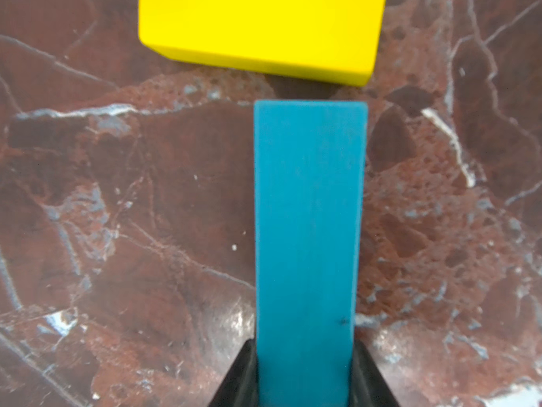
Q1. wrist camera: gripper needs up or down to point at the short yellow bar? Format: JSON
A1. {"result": "up"}

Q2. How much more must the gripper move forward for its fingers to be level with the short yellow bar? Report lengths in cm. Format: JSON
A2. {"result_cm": 1.3}

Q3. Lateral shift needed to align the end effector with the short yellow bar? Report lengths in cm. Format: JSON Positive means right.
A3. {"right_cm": -1.0}

